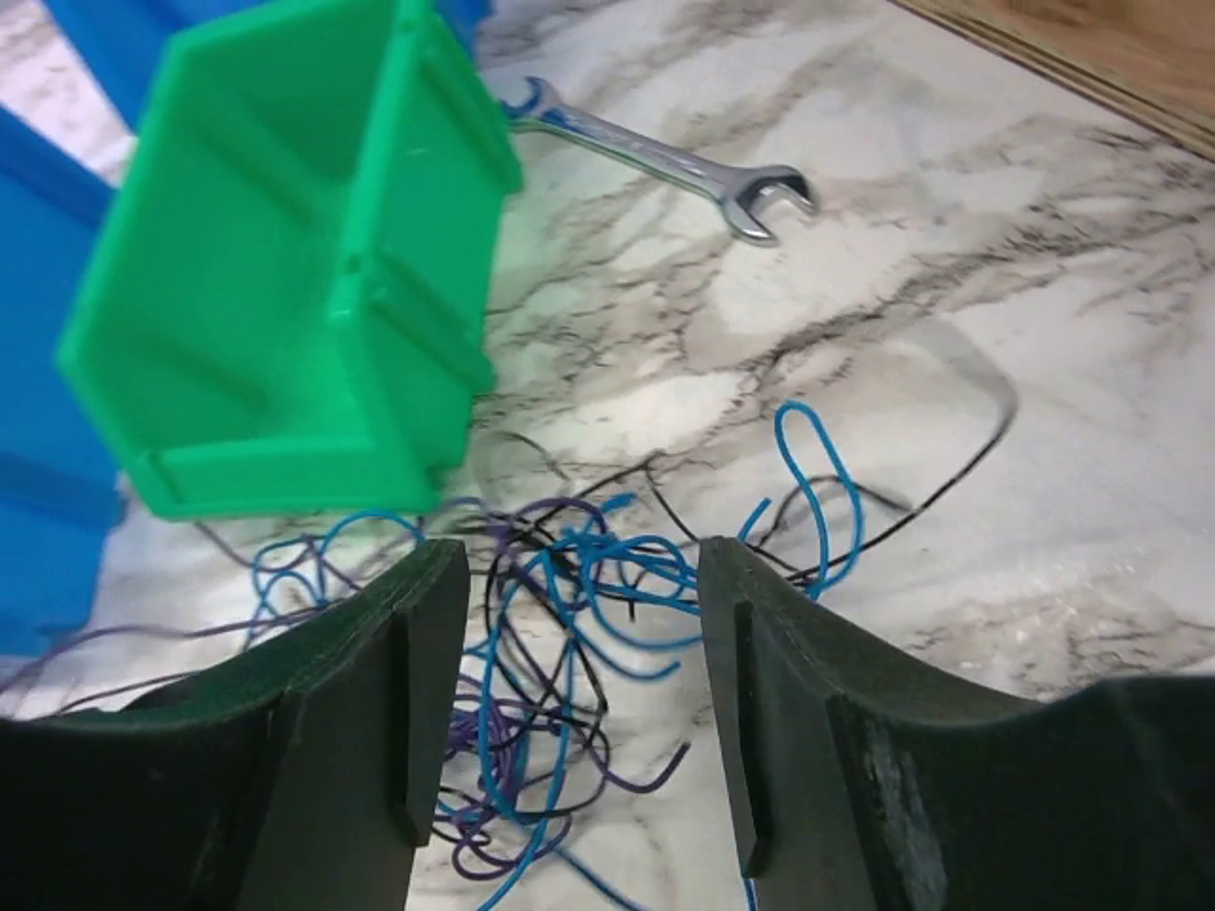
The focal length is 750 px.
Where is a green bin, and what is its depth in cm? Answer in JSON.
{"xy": [272, 342], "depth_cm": 31.1}
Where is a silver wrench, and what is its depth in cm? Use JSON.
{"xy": [741, 190], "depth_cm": 26.0}
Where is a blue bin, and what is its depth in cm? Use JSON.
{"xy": [61, 507], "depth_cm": 29.6}
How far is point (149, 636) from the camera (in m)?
0.292
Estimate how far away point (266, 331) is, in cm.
30.9
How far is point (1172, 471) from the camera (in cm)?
18.8
